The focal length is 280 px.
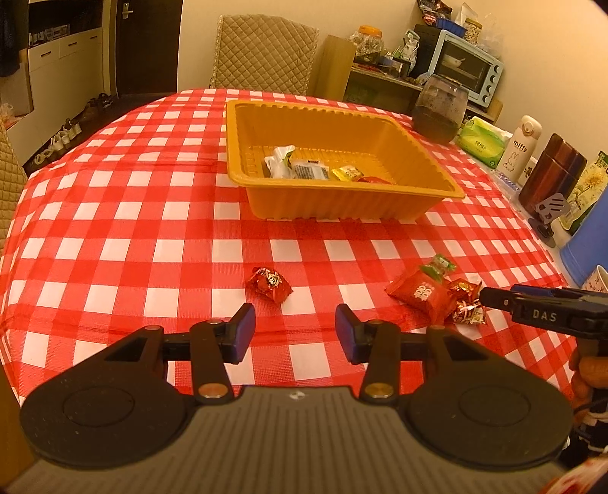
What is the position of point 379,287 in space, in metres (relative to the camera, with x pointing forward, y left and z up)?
(0.259, -0.079, -0.045)

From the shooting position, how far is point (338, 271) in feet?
0.864

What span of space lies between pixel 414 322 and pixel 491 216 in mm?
315

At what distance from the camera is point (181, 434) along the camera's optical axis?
0.142 ft

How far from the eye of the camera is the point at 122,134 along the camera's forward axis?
383 mm

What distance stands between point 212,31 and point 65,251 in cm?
134.6

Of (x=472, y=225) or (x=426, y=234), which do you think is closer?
(x=426, y=234)

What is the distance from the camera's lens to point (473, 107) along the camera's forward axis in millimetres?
1152

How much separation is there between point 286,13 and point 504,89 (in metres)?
1.193

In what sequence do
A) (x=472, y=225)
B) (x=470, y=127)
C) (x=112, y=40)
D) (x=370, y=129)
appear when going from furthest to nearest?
(x=112, y=40)
(x=470, y=127)
(x=370, y=129)
(x=472, y=225)

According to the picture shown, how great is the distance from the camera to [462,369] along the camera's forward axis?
61mm

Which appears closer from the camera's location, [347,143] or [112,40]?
[347,143]

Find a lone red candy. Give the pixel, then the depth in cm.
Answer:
(269, 285), 21.8 cm

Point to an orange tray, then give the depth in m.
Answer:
[342, 205], 0.295 m

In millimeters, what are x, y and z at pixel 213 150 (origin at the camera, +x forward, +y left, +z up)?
(378, 118, 127)

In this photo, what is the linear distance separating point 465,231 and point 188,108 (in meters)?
0.524

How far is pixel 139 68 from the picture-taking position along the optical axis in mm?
2293

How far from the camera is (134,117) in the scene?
17.01 inches

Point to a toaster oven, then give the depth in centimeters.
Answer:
(469,67), 104.3 centimeters

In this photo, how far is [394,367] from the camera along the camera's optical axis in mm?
69
